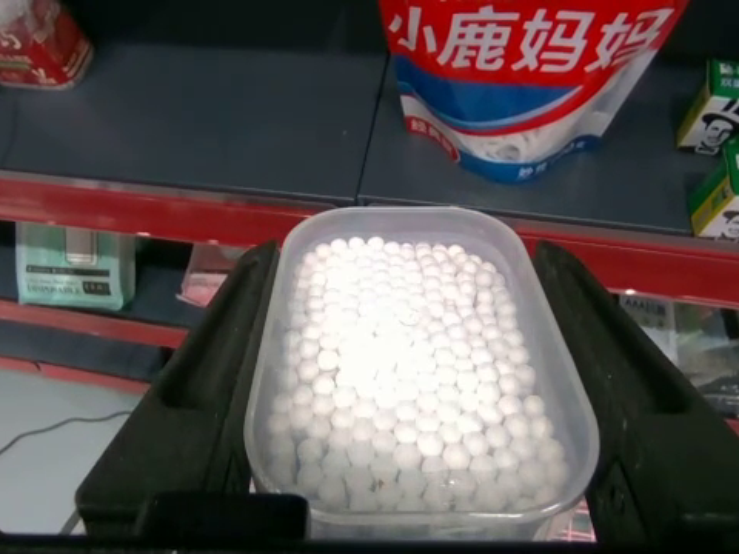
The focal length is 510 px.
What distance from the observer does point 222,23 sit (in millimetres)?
400

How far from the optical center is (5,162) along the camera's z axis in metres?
0.363

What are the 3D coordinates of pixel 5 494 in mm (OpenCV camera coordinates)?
(-865, 518, 1179)

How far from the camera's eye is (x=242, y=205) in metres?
0.325

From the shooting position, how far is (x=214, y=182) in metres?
0.333

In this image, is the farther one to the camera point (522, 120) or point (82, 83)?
point (82, 83)

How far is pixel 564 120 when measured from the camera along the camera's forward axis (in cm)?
27.6

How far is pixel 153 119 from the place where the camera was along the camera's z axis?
365 mm

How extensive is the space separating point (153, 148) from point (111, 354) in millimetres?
1002

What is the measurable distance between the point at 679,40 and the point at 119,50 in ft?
1.373

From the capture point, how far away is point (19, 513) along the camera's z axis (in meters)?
1.160

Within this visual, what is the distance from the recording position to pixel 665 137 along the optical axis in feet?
1.020

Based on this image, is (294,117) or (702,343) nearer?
(294,117)

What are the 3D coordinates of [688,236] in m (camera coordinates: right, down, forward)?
(0.180, -0.023, 0.284)

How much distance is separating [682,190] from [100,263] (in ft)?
2.470

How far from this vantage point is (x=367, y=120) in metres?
0.342

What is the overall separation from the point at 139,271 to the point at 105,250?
0.071 meters

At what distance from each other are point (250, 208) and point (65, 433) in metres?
1.208

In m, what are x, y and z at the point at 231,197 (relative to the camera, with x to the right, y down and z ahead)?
(-0.090, -0.051, 0.328)

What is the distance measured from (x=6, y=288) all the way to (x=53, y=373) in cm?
46.5

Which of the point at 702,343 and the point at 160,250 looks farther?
the point at 160,250

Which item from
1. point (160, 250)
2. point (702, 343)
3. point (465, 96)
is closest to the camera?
point (465, 96)

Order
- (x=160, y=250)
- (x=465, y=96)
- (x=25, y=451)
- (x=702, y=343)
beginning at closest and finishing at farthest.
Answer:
(x=465, y=96)
(x=702, y=343)
(x=160, y=250)
(x=25, y=451)
